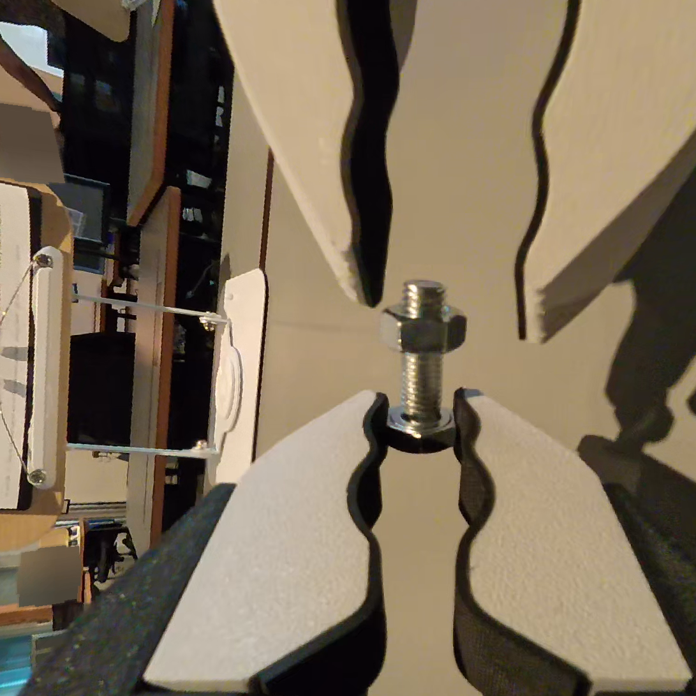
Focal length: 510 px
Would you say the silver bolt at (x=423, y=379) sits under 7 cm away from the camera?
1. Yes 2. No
2.
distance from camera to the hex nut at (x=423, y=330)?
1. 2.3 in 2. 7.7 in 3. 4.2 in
3.
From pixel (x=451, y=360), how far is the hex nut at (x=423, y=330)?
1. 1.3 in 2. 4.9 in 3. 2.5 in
2.
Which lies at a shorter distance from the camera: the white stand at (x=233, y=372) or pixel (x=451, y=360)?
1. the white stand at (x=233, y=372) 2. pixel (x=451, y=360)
2.
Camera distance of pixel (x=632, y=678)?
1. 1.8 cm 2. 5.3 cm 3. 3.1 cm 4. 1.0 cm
2.
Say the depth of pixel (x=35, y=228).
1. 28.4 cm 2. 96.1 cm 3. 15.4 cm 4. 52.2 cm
4.
